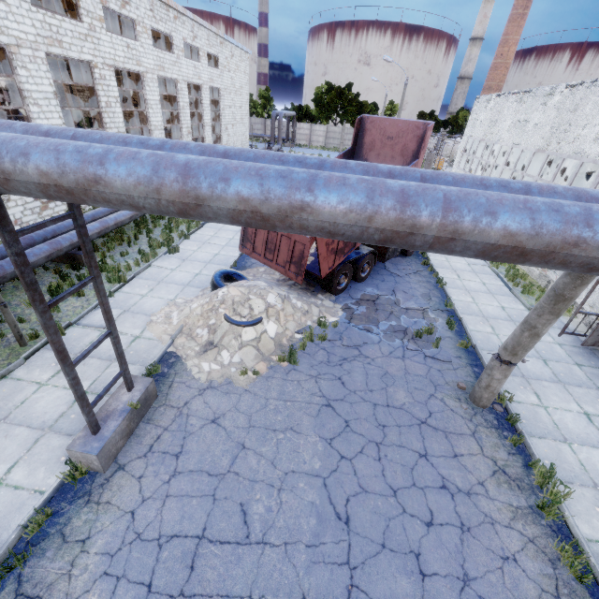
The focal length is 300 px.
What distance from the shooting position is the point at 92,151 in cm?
269

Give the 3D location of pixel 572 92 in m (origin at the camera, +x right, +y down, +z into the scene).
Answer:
(12.47, -9.47, 13.69)

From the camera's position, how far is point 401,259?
48.2 feet

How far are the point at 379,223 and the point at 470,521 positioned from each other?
5.81 m

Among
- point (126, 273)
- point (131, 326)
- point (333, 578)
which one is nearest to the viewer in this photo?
point (333, 578)

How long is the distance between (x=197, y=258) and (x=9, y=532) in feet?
32.5

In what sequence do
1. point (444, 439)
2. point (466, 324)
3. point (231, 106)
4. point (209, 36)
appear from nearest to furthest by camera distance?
point (444, 439) → point (466, 324) → point (209, 36) → point (231, 106)

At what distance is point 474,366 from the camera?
28.6 feet

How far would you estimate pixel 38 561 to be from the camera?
4336 mm

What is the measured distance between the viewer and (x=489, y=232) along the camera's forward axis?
2.43 m

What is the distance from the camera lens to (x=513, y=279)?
13688 millimetres

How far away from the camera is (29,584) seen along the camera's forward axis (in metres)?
4.12

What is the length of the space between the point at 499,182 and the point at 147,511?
6.90m

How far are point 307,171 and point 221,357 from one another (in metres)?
6.40

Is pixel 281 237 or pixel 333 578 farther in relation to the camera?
pixel 281 237

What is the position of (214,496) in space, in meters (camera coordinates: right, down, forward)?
(-1.48, 3.45, 5.25)

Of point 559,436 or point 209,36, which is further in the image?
point 209,36

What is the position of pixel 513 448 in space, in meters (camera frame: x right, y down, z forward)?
(4.69, 3.27, 6.56)

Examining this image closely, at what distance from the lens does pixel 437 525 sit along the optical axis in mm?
5176

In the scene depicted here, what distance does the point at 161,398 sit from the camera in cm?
685

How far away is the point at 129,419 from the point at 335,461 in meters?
4.15

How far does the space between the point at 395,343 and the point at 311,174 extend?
25.3 feet

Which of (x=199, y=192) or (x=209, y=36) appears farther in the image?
(x=209, y=36)
